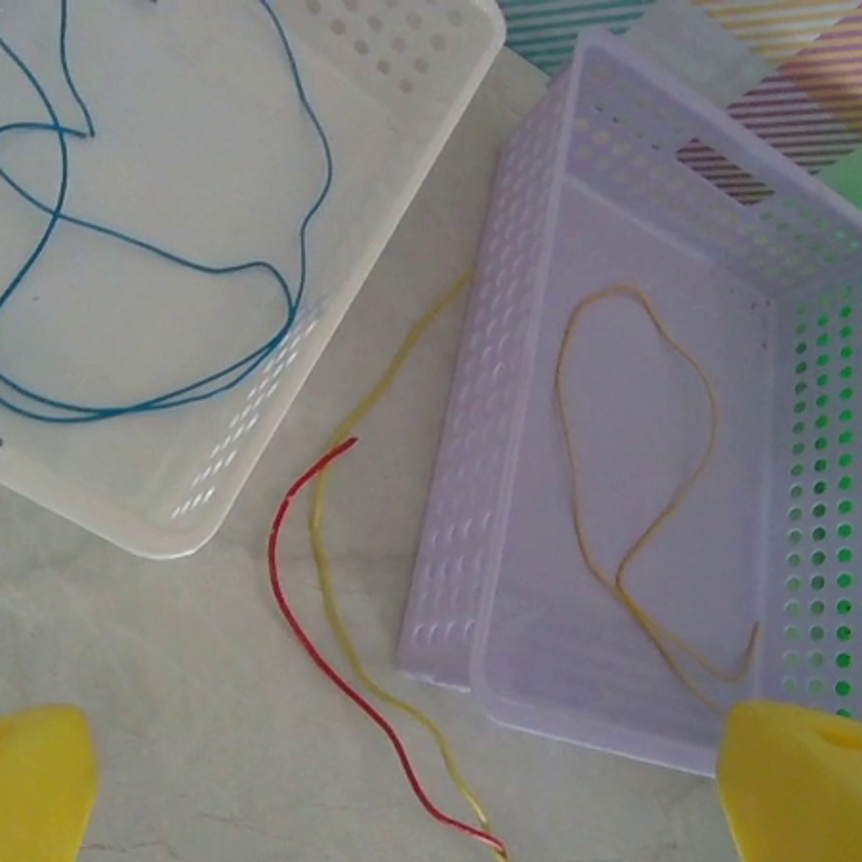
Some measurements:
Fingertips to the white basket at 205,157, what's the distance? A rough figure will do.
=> 32 centimetres away.
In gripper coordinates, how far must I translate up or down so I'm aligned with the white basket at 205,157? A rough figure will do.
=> Move the gripper 5 centimetres up.
